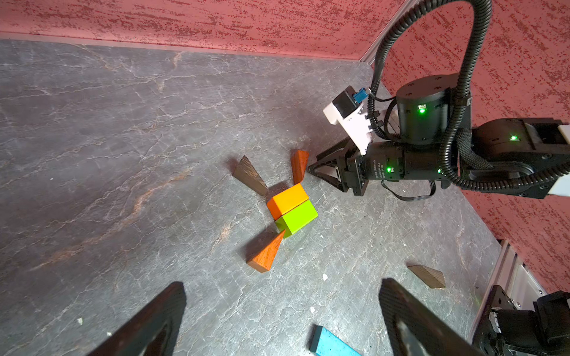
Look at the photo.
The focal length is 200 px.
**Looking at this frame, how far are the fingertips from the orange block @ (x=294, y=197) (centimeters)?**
22.8 cm

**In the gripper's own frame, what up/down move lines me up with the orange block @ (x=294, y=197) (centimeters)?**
down: 8.5 cm

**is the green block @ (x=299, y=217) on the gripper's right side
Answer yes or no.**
yes

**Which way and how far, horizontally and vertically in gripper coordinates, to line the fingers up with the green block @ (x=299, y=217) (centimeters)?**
right: 2.6 cm / down: 10.4 cm

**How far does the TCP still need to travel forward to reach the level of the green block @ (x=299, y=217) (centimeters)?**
18.8 cm

